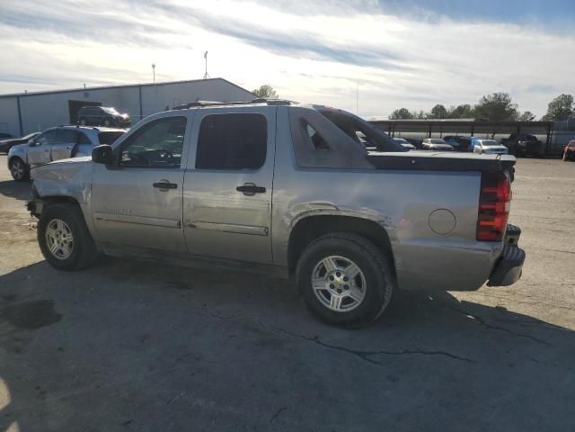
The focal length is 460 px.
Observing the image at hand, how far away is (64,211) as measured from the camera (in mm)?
5242

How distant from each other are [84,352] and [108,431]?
1062 mm

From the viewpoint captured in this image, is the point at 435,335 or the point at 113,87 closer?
the point at 435,335

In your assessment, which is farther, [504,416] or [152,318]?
[152,318]

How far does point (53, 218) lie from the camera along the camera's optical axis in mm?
5336

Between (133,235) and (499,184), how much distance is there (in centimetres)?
353

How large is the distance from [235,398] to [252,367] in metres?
0.39

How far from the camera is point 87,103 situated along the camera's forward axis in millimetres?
41750

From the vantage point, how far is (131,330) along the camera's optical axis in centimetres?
389

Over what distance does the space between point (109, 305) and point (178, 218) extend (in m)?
1.08

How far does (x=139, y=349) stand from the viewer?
356cm

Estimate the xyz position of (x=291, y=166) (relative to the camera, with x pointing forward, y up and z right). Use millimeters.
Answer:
(3953, 423, 35)

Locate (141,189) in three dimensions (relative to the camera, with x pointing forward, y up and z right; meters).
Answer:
(4.64, 0.27, -1.48)

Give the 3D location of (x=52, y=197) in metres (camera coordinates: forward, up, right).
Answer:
(5.39, 0.22, -2.77)

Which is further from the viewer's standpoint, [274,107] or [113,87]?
[113,87]

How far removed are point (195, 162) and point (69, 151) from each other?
8.41 meters

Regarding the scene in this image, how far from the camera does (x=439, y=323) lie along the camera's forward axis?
410 cm

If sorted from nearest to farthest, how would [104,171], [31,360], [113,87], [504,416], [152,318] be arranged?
[504,416], [31,360], [152,318], [104,171], [113,87]

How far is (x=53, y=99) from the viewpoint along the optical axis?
1631 inches

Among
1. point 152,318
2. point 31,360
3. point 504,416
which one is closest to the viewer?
point 504,416

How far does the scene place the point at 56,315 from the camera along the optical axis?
4.20 metres

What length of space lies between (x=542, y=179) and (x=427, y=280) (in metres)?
16.5

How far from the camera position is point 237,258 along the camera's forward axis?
4340mm
